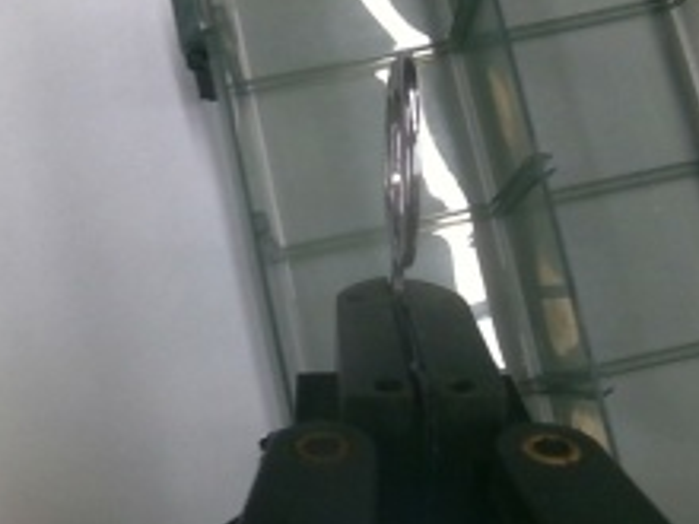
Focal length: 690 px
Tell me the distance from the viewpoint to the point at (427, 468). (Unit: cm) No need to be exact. 8 cm.
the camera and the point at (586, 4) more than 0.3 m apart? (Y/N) N.
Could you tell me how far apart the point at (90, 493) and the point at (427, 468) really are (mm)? 132 mm.
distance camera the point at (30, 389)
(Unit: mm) 182 mm.
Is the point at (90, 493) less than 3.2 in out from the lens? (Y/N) N.
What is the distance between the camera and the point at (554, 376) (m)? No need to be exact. 0.18 m.
